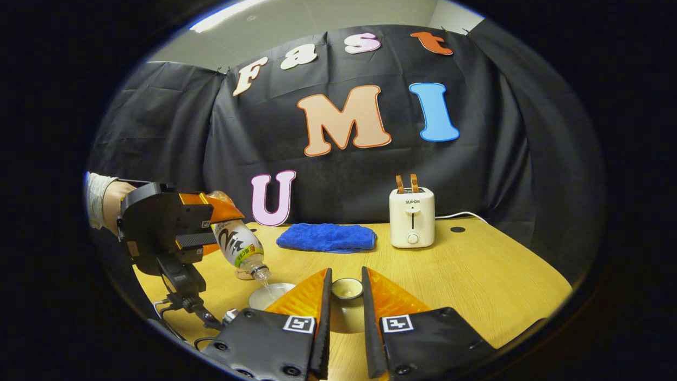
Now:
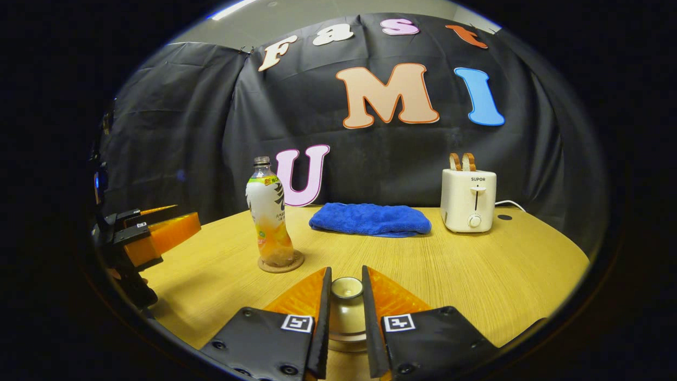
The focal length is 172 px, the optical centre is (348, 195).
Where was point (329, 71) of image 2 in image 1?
[293, 98]
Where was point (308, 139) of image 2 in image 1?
[277, 165]
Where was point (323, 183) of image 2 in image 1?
[292, 205]
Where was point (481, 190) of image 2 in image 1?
[415, 211]
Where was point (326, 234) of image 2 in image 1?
[289, 251]
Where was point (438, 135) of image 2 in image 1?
[391, 156]
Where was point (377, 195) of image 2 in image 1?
[341, 214]
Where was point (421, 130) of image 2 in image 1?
[375, 152]
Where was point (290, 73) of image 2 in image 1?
[260, 100]
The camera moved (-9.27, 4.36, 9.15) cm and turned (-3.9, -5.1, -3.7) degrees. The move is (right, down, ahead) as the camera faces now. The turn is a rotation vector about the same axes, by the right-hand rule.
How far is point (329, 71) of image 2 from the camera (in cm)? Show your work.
Same point in image 1: (293, 98)
Lens distortion: too large to triangulate
Depth ≈ 62.1 cm
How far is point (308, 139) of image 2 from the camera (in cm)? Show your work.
Same point in image 1: (277, 165)
Lens distortion: too large to triangulate
Depth ≈ 74.8 cm
